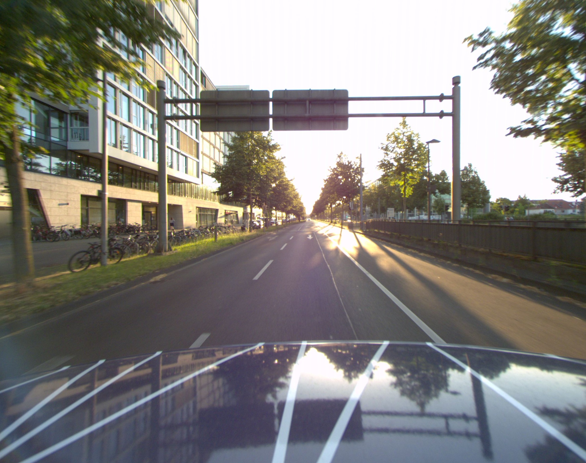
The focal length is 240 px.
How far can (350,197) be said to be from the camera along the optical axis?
109 feet

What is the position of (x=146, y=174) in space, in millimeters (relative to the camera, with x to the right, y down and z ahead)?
(-17837, -7042, 30349)

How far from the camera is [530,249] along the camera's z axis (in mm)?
5514

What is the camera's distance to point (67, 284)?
6457mm

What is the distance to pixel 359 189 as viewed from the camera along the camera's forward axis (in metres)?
30.6

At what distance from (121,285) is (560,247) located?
1003 cm

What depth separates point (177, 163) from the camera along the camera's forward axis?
104ft

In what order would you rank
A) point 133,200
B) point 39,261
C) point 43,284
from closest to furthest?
point 43,284 → point 39,261 → point 133,200

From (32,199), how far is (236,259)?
63.5ft

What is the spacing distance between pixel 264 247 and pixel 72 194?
1724 cm

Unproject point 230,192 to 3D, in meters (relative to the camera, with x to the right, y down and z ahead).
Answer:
(-6.28, -3.98, 24.78)

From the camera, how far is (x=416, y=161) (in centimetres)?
1275

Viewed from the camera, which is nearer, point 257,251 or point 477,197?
point 257,251

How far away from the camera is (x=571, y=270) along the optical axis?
4.64m

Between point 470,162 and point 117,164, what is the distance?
52913 millimetres

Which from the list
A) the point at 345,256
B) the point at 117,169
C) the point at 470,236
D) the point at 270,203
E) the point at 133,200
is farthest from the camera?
the point at 270,203

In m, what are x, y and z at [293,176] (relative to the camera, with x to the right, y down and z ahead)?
(0.29, -9.89, 43.12)

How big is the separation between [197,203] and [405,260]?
38902 millimetres

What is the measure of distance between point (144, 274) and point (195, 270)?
62.8 inches

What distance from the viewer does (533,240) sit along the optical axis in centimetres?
543

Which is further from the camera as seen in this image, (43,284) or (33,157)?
(43,284)

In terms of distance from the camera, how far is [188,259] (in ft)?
32.9

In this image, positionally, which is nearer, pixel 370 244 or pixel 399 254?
pixel 399 254
